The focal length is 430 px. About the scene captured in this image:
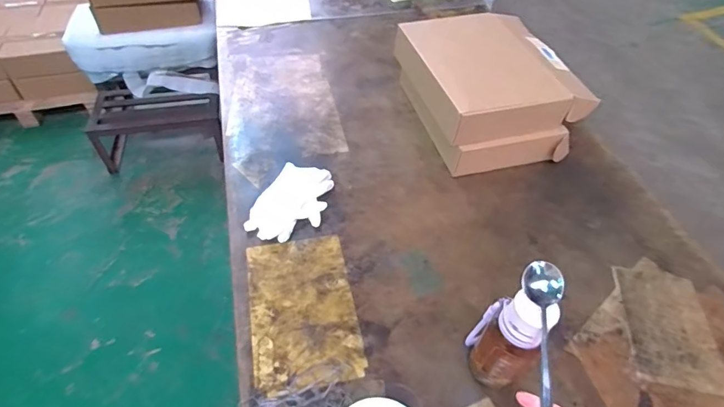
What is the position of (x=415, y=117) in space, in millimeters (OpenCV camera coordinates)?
(135, -222, 1111)

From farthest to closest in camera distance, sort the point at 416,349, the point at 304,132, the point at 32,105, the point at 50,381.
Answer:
the point at 32,105, the point at 50,381, the point at 304,132, the point at 416,349

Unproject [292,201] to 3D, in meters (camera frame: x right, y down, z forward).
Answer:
(-0.146, -0.005, 0.892)

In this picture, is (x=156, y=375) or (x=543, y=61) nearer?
(x=543, y=61)

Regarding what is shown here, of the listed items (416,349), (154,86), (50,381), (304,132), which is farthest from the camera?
(154,86)

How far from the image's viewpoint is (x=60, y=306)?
151.9cm

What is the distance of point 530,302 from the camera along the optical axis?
21.69 inches

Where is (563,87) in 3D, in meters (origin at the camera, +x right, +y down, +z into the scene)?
(0.427, -0.248, 0.934)

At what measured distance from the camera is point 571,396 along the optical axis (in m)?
0.698

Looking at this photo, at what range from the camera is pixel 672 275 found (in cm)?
84.6

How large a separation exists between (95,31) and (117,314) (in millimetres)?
1108

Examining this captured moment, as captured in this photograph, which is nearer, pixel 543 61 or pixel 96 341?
pixel 543 61

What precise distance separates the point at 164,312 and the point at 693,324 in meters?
1.492

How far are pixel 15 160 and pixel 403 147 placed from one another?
77.16 inches

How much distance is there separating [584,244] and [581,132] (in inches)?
11.72

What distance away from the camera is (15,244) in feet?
5.412

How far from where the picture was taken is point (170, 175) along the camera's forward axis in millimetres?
1943

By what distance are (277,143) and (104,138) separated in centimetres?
131.6

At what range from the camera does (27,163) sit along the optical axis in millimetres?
1951

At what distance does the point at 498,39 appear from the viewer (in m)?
1.047

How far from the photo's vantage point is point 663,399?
0.709 meters

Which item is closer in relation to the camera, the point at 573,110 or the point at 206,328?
the point at 573,110

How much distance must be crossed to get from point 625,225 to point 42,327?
177.3cm
